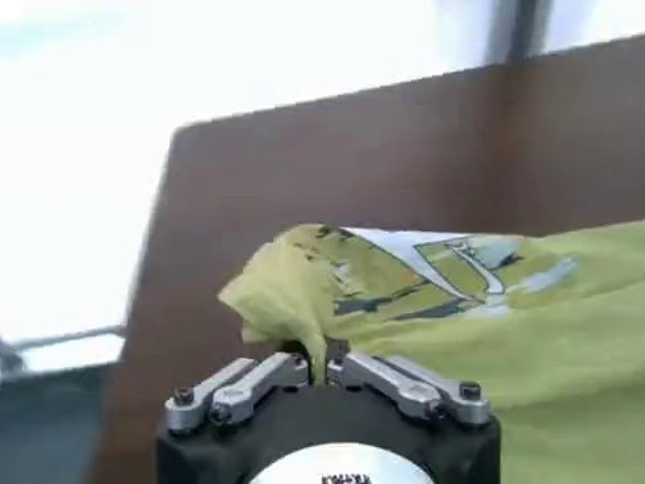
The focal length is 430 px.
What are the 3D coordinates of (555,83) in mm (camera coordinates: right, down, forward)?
(264, -181, 511)

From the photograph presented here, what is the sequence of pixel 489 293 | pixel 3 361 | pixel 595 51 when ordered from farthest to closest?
pixel 3 361, pixel 595 51, pixel 489 293

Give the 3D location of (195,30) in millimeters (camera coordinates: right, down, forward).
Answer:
(-188, -311, 625)

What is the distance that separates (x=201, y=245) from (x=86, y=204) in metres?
0.520

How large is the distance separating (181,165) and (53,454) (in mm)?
971

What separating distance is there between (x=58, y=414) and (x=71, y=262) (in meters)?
0.513

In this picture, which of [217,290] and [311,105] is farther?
[311,105]

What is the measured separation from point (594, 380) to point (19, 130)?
821 millimetres

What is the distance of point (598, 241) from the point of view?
0.311 m

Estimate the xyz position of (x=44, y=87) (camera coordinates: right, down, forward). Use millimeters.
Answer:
(-433, -240, 640)

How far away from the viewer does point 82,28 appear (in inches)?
23.45

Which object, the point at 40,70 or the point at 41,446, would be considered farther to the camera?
the point at 41,446

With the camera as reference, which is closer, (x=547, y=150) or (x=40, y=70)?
(x=547, y=150)

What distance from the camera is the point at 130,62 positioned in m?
0.638

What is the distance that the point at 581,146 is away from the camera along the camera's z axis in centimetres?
42.1

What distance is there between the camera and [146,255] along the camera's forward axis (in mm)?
402

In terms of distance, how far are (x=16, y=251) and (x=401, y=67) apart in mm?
827

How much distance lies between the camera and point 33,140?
0.691m

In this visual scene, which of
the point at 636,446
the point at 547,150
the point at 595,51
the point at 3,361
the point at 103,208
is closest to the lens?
the point at 636,446

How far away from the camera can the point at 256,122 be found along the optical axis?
0.558 meters

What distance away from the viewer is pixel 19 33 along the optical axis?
587 millimetres

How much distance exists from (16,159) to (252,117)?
0.459 meters

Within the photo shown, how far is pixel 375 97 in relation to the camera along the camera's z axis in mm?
559
